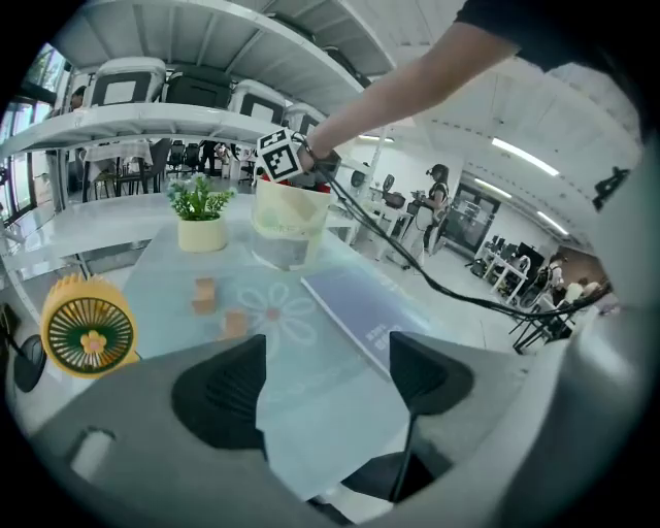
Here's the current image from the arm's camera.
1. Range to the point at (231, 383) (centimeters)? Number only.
4.9
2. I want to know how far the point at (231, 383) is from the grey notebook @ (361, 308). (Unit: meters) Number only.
0.279
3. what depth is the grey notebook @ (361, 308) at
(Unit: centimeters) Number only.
30.4
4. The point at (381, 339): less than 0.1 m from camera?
no
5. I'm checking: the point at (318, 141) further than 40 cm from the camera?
no
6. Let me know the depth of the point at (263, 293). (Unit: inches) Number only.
10.8
